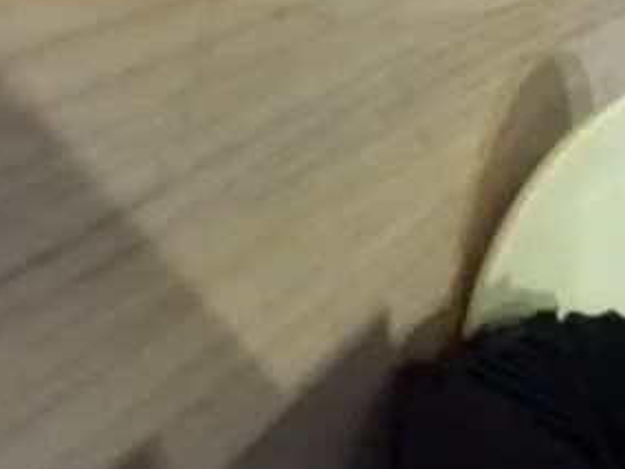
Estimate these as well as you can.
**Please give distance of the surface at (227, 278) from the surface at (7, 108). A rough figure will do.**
40 millimetres

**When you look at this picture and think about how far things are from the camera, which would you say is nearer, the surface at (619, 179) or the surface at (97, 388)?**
The surface at (97, 388)

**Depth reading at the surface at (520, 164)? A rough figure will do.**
187 millimetres

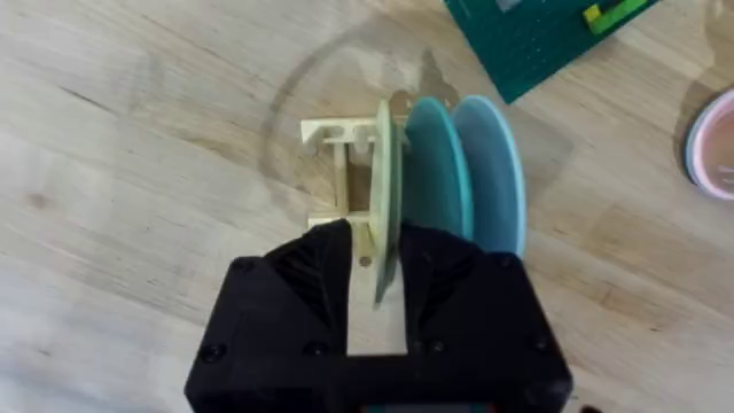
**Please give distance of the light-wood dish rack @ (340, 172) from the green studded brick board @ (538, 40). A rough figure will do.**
154 millimetres

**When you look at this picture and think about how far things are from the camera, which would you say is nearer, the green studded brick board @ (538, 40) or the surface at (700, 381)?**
The green studded brick board @ (538, 40)

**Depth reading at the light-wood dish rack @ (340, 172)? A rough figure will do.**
288 millimetres

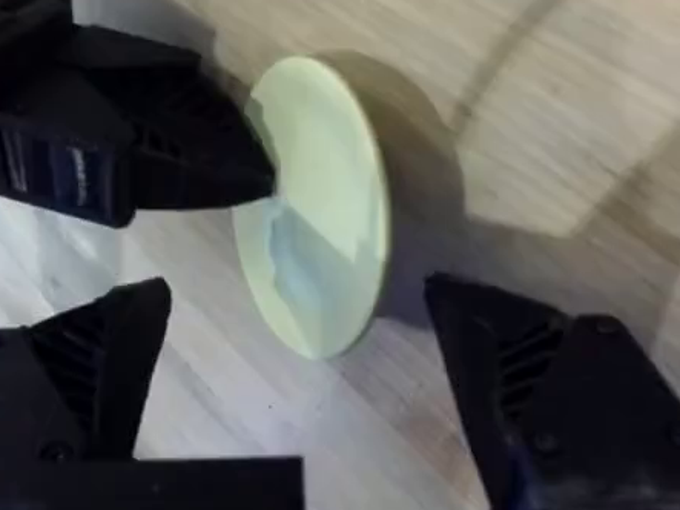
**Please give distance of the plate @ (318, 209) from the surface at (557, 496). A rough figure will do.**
120 millimetres

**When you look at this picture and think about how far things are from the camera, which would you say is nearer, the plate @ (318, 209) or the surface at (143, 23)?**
The plate @ (318, 209)

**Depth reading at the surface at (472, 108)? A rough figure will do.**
190 millimetres

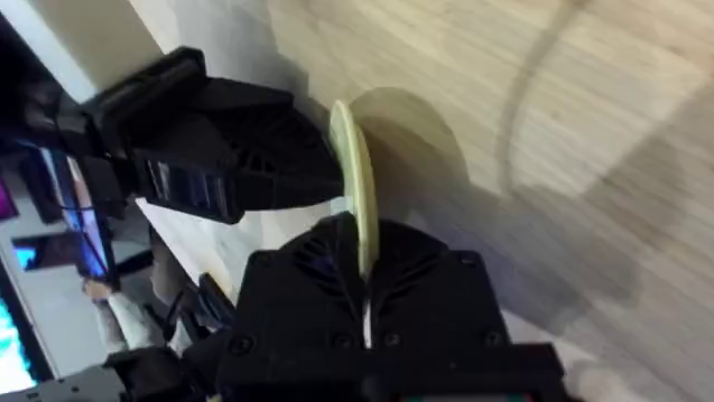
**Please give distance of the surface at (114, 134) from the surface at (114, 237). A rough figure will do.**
2682 millimetres

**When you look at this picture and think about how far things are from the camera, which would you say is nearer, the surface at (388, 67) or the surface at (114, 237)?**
The surface at (388, 67)

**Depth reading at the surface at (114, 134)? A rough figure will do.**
191 millimetres

